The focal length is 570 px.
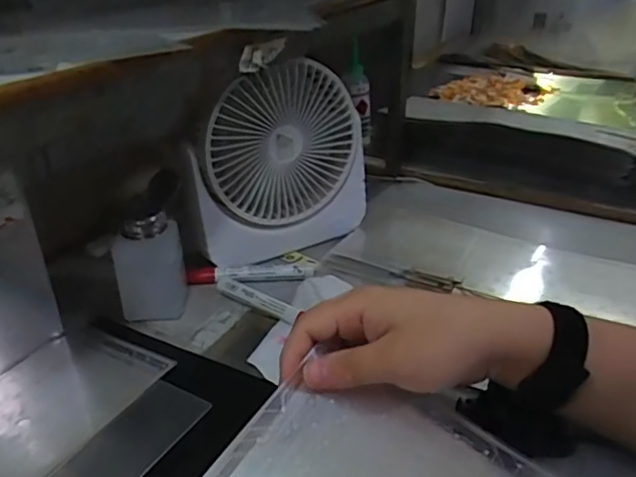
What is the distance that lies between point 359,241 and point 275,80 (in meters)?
0.208

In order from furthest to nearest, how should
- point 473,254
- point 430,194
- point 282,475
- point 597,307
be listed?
point 430,194 > point 473,254 > point 597,307 > point 282,475

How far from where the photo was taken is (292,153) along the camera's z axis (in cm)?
57.2

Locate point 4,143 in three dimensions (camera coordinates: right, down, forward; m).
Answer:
(-0.153, -0.046, 0.278)

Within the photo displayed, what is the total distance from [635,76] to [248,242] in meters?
1.318

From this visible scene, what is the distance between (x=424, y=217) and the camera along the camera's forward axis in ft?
2.254

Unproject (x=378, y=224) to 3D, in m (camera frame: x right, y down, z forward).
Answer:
(0.072, -0.017, 0.677)

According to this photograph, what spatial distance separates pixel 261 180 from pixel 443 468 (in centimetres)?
34.3

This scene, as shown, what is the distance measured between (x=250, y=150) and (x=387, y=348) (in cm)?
28.0

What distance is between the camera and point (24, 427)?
0.435 meters

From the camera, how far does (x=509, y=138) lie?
790 millimetres

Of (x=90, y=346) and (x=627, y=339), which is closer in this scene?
(x=627, y=339)

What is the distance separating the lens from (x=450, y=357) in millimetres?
330

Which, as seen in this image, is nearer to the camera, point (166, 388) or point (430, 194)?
point (166, 388)

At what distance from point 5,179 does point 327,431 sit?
0.298 meters

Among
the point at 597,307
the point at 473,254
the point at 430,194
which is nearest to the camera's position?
the point at 597,307

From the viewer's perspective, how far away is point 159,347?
488 mm

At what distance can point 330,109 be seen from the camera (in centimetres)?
62.2

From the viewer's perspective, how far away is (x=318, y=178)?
0.604 metres

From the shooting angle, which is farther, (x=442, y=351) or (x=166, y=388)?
(x=166, y=388)

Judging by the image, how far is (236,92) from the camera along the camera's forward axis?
0.514m

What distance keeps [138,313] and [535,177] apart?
53.8 cm

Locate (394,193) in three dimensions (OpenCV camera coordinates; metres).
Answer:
(0.103, -0.061, 0.771)
